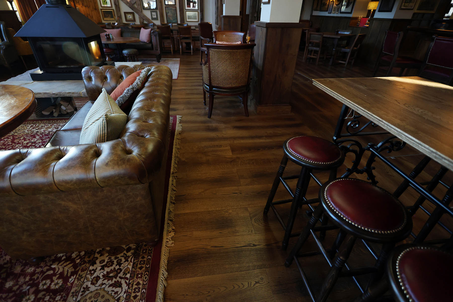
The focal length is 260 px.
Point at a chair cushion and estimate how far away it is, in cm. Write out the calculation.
Location: (365, 205)
Endpoints: (324, 187), (405, 223)
Apparent span = sqrt((405 - 324)^2 + (223 - 187)^2) = 89 px
True span ≈ 39.8 cm
Distance from the camera = focal length * true span / apparent span = 260 * 39.8 / 89 = 116.3 cm
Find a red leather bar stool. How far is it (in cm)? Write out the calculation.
Location: (309, 163)
Endpoints: (281, 248), (321, 138)
Apparent span = sqrt((321 - 281)^2 + (248 - 138)^2) = 117 px
True span ≈ 69.1 cm
Distance from the camera = focal length * true span / apparent span = 260 * 69.1 / 117 = 153.6 cm
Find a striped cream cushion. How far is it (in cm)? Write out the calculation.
Location: (103, 121)
Endpoints: (90, 143), (114, 100)
Apparent span = sqrt((114 - 90)^2 + (143 - 100)^2) = 49 px
True span ≈ 29.2 cm
Distance from the camera = focal length * true span / apparent span = 260 * 29.2 / 49 = 154.9 cm
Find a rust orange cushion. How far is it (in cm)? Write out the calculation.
Location: (126, 85)
Endpoints: (118, 105), (147, 67)
Apparent span = sqrt((147 - 118)^2 + (105 - 67)^2) = 48 px
True span ≈ 37.8 cm
Distance from the camera = focal length * true span / apparent span = 260 * 37.8 / 48 = 204.8 cm
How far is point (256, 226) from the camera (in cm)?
195.4
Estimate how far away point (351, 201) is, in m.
1.210
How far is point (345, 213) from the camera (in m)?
1.178
